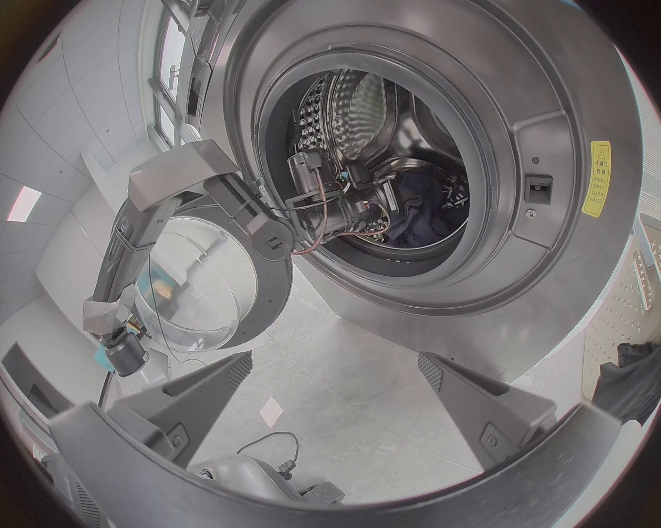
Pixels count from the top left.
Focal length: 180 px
Measured from the camera, the closer of the surface at x=472, y=313 and the surface at x=282, y=102 is the surface at x=282, y=102.
The surface at x=285, y=246 lies at roughly 0.222 m from the camera.
The distance from the camera to the surface at x=350, y=278 is 0.365 m.
The camera is separated from the surface at x=375, y=245 by 0.350 m.
The camera sees the surface at x=422, y=291 at a depth of 0.246 m.
